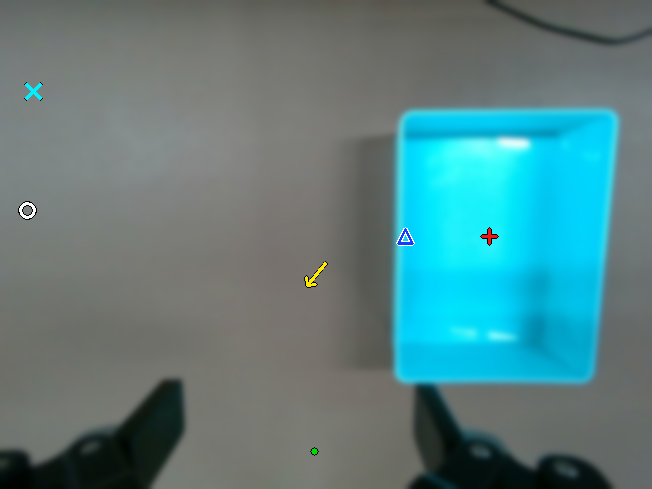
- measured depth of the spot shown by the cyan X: 53.8 centimeters.
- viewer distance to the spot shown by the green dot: 61.5 centimeters.
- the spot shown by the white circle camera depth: 56.5 centimeters.
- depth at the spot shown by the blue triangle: 55.9 centimeters.
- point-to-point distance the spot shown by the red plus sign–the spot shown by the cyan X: 66.5 centimeters.
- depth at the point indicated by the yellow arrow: 57.3 centimeters.
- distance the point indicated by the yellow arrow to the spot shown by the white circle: 42.0 centimeters.
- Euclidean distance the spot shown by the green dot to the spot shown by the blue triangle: 36.5 centimeters.
